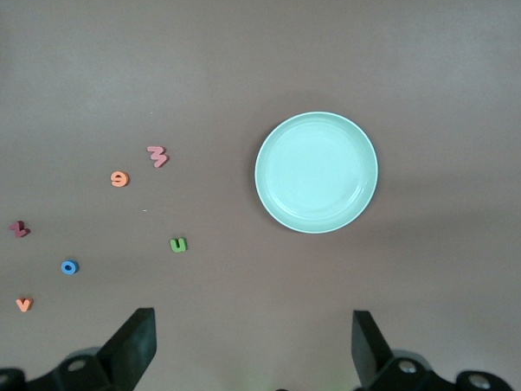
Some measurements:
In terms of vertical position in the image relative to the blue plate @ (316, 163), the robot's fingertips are further down.
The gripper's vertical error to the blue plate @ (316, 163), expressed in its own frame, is 0.067 m up.
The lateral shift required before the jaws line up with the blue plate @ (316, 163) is 0.076 m to the right.
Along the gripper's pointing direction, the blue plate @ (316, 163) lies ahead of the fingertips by 0.402 m.
